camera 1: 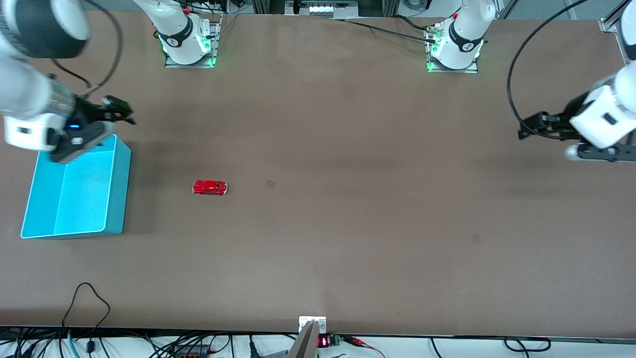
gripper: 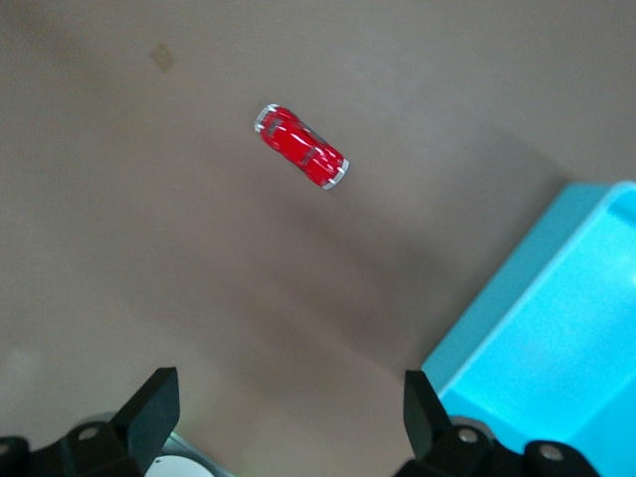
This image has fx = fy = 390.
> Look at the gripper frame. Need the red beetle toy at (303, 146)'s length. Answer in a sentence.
The overall length of the red beetle toy at (303, 146) works out to 12.0 centimeters.
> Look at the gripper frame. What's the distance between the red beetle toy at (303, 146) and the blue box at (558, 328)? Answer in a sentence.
The distance of the red beetle toy at (303, 146) from the blue box at (558, 328) is about 38.5 centimeters.
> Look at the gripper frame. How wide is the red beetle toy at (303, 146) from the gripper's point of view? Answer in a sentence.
The real width of the red beetle toy at (303, 146) is roughly 4.3 centimeters.
